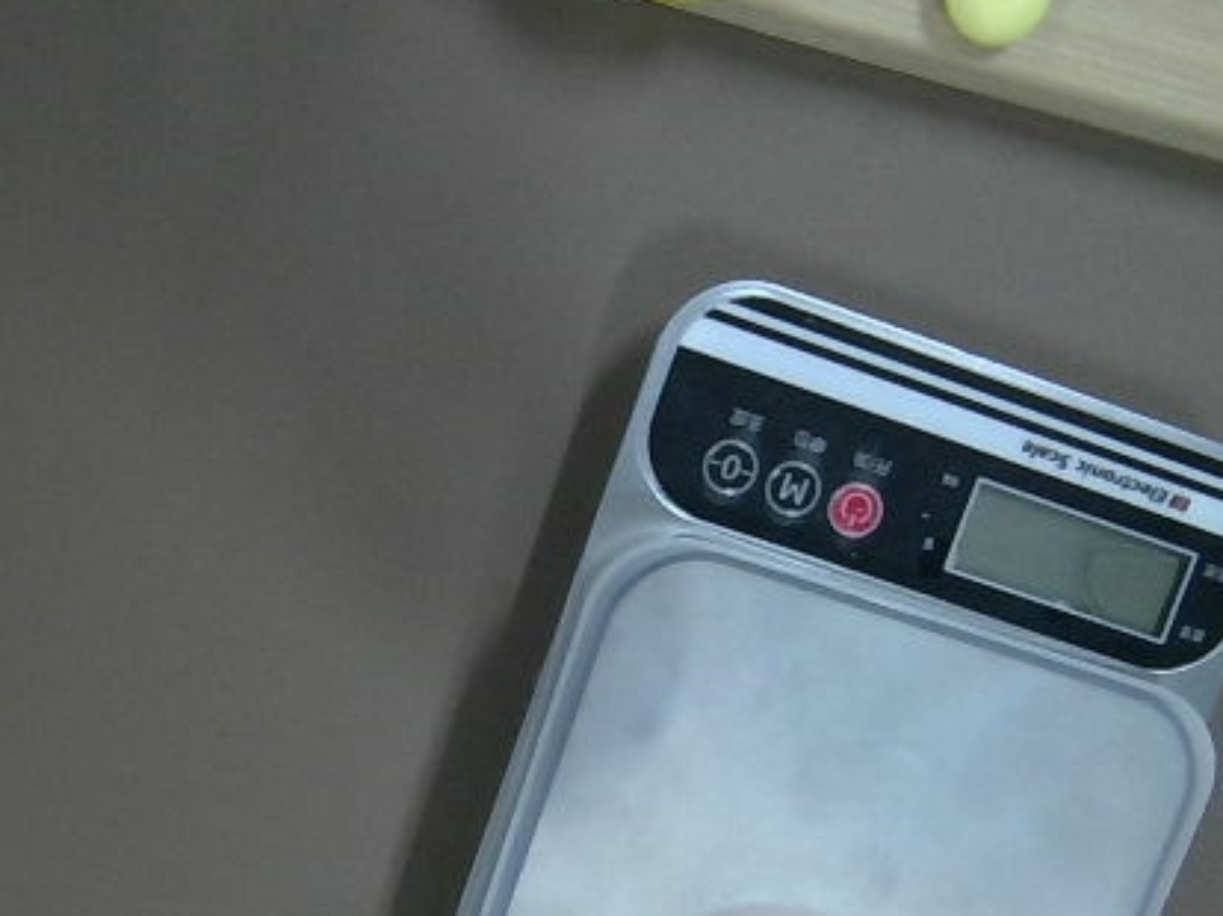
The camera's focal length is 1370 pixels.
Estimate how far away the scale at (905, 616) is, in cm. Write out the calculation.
True span ≈ 14.5 cm
Edges: (535, 695), (1155, 910)
Span in pixels = √((1155 − 535)² + (910 − 695)²) = 656 px
Distance from the camera = focal length × true span ÷ span in pixels = 1370 × 14.5 ÷ 656 = 30.3 cm
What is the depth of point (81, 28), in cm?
28.7
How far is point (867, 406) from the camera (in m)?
0.292
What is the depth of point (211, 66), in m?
0.291
